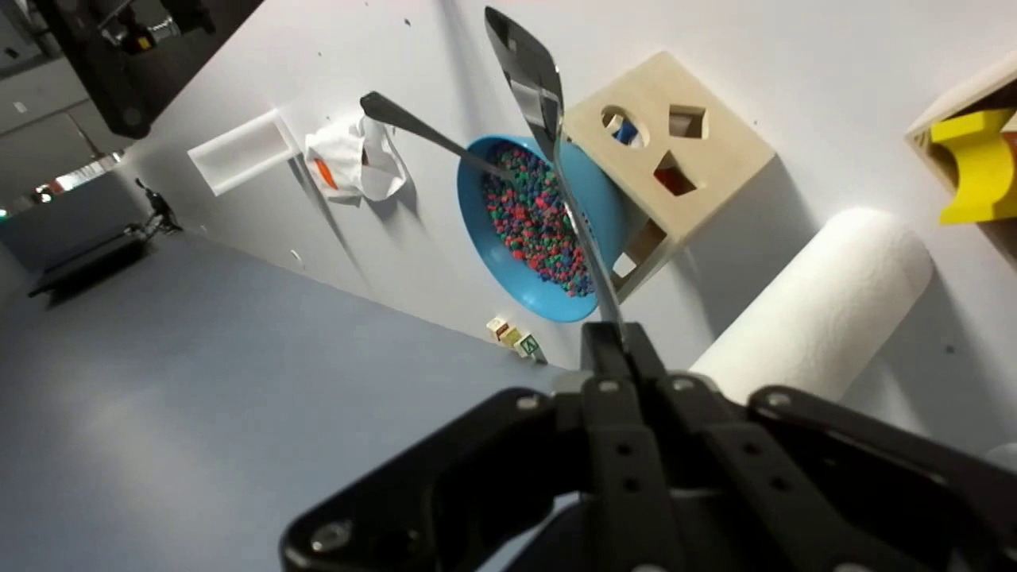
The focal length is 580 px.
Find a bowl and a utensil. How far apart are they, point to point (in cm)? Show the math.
Bowl: at (601, 183), depth ≈ 46.4 cm
Utensil: at (409, 125), depth ≈ 50.3 cm
Offset across the image ≈ 16.9 cm
Depth offset = 50.3 − 46.4 = 3.9 cm
Straight-line distance = √(offset across the image² + depth offset²) = √(16.9² + 3.9²) = 17.3 cm
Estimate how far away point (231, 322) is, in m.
2.18
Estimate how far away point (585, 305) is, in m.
0.51
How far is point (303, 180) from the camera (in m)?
1.56
